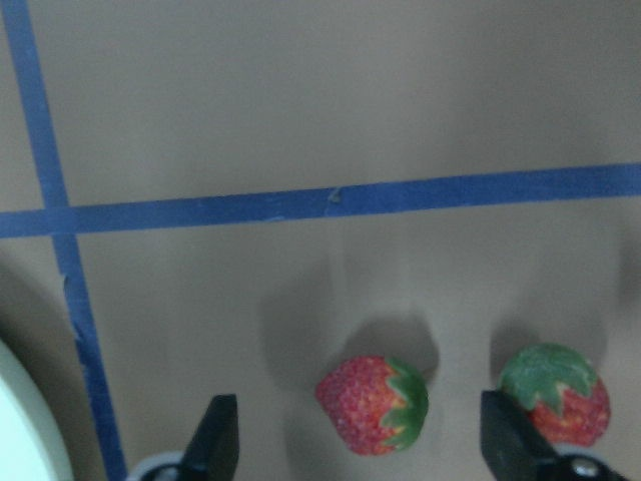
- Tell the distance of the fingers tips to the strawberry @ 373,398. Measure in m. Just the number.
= 0.027
